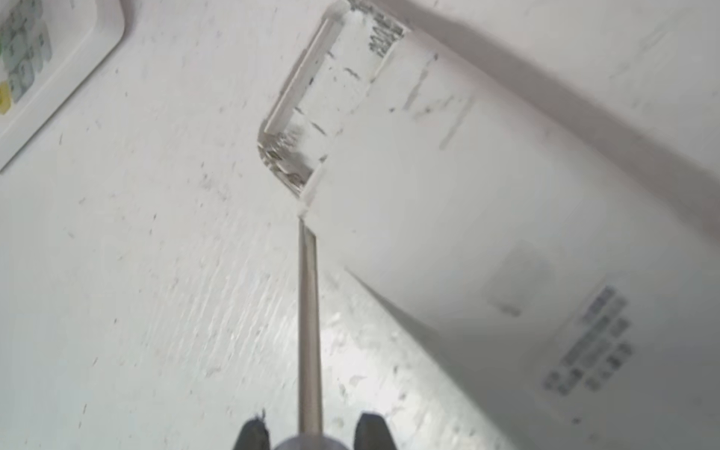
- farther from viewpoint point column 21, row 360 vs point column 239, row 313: point column 21, row 360
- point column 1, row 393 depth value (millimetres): 236
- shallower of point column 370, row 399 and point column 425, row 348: point column 425, row 348
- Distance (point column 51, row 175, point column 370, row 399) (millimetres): 174
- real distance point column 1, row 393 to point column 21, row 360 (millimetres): 27
